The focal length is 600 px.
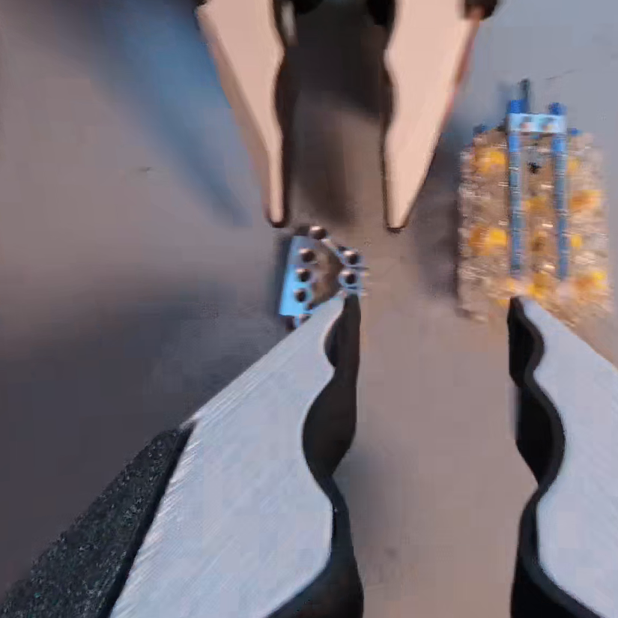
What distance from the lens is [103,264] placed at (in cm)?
24.3

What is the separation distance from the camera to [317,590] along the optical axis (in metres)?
0.068

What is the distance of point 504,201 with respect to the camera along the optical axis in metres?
0.202

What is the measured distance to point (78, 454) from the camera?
0.210 meters

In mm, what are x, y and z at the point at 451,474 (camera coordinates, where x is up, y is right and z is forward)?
(-54, 47, 183)

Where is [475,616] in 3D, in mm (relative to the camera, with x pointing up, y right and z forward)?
(-92, 49, 163)

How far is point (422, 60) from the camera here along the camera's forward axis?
185 mm

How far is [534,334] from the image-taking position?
11.4 cm

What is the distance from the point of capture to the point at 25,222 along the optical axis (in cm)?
25.7

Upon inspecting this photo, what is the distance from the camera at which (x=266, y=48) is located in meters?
0.193

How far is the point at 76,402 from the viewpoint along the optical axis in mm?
219
